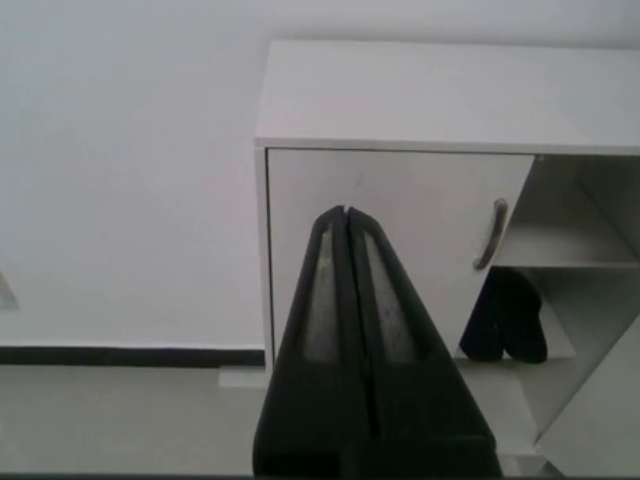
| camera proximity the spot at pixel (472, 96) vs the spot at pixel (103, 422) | the spot at pixel (472, 96) |
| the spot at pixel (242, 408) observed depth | 1033 mm |
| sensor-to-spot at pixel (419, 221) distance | 457 mm |
